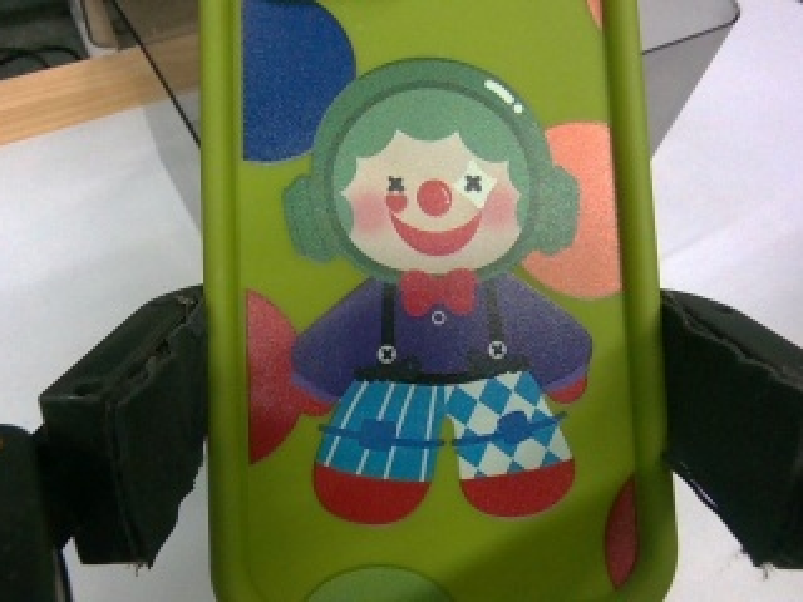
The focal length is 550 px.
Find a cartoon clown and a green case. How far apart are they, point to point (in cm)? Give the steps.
Cartoon clown: at (435, 194), depth: about 8.4 cm
Green case: at (437, 420), depth: about 8.1 cm
Gap in the image plane: about 3.4 cm
Depth gap = 8.4 - 8.1 = 0.3 cm
Straight-line distance = sqrt(gap in the image plane^2 + depth gap^2) = sqrt(3.4^2 + 0.3^2) = 3.4 cm
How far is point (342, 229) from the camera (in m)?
0.083
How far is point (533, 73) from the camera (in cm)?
8.6
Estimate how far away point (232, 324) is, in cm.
8.1
